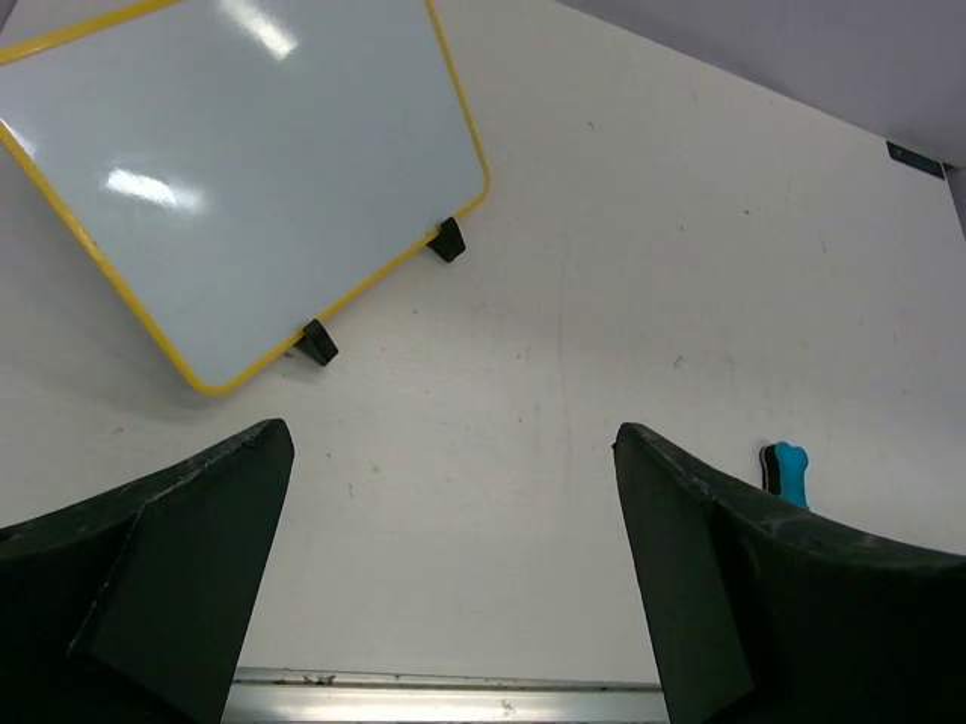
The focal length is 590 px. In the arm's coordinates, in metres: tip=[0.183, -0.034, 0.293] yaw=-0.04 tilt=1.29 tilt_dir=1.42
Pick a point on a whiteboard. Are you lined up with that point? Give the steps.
Whiteboard: at (246, 157)
Where the gripper would land if lowered straight down: (313, 540)
Offset right in the picture ≈ -0.076 m
Offset up in the picture ≈ 0.219 m
Picture right, in the arm's axes = (cos(yaw), sin(yaw)) = (cos(-0.04), sin(-0.04)) = (0.999, -0.040)
Picture up, in the arm's axes = (-sin(yaw), cos(yaw)) = (0.040, 0.999)
Move = offset right × picture right + offset up × picture up = -0.076 × (0.999, -0.040) + 0.219 × (0.040, 0.999) = (-0.067, 0.222) m
Target = tip + move = (0.183, -0.034) + (-0.067, 0.222) = (0.116, 0.188) m
Length of the move = √((-0.067)² + 0.222²) = 0.232 m
Lined up (within 0.02 m)? 0.232 ≥ 0.02, so no
